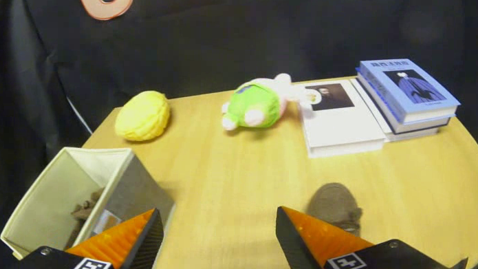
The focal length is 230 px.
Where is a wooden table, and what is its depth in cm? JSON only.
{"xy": [226, 192], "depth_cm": 39.9}
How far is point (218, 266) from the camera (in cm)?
26.8
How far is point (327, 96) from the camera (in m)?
0.514
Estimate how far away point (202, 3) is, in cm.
63.7
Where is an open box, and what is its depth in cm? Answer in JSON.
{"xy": [84, 199], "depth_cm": 37.3}
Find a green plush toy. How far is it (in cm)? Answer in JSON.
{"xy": [254, 105], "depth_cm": 44.6}
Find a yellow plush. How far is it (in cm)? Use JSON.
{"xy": [142, 115], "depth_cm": 56.0}
